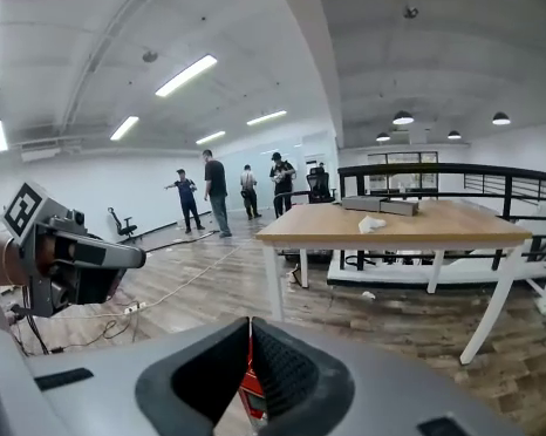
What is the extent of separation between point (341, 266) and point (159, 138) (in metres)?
6.444

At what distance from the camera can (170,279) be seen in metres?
1.927

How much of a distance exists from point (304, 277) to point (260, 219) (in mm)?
3204

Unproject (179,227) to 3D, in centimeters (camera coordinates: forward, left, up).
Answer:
(516.8, 296.5, -29.0)

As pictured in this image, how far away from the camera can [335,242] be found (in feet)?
2.161

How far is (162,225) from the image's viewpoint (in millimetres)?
5262

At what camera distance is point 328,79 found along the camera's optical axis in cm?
191.9

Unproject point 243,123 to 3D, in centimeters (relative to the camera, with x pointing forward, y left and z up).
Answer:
(598.7, 101.3, 343.3)

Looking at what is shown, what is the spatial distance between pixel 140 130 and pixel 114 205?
253.7 cm

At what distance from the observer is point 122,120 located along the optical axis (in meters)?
3.595

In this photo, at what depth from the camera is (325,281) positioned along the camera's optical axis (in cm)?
162.9

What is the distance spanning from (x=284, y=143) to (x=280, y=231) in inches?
231.02

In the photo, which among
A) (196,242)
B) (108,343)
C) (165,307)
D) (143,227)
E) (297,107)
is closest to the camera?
(108,343)

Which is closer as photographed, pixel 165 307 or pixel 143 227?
pixel 165 307

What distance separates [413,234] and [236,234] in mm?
3333

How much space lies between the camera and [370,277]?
1451 mm

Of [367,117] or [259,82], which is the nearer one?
[259,82]

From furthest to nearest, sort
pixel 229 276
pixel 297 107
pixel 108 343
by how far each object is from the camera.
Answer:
pixel 297 107, pixel 229 276, pixel 108 343

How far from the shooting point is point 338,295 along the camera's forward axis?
1401 millimetres

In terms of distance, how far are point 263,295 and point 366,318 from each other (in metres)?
0.876

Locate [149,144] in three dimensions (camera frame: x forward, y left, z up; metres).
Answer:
(4.729, 3.906, 2.461)

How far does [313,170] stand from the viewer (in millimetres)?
4262

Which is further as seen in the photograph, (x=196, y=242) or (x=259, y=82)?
(x=259, y=82)
